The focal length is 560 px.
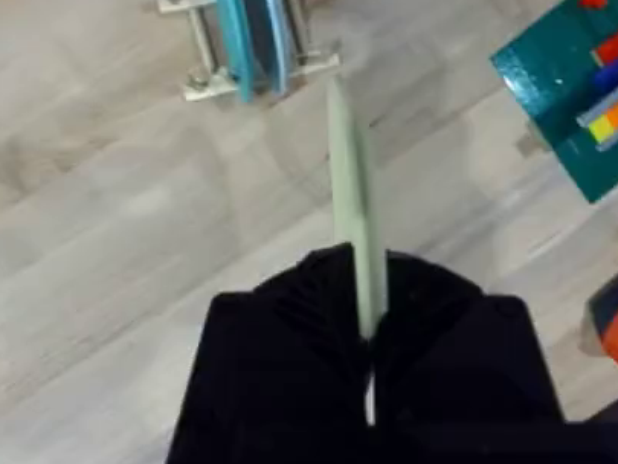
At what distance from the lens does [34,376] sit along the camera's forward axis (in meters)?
0.501

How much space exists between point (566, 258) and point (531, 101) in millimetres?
146

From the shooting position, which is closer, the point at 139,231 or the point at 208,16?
the point at 208,16

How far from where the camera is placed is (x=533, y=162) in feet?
1.555

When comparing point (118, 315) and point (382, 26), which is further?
point (118, 315)

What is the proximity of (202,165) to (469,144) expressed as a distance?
0.744 ft

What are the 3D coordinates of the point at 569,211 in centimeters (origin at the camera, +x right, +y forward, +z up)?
(23.4, 48.1, 1.8)

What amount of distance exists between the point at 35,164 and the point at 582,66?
460mm

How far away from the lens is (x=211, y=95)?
449mm

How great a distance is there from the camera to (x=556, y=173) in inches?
18.72

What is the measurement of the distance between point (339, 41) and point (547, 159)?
0.207m

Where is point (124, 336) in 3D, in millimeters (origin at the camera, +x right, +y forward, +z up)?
(-156, 496, -89)

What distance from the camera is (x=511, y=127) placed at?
46.9 cm

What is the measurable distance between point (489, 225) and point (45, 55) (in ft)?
1.278

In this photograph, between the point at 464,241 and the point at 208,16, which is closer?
the point at 208,16

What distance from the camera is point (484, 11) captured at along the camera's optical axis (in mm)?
453

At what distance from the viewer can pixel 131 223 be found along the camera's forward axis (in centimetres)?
48.0

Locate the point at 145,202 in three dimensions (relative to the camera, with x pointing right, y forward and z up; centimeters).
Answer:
(-13.4, 47.7, 2.5)

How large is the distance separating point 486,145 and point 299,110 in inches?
6.41

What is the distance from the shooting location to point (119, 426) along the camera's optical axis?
0.509 metres

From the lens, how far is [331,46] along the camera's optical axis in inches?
17.99
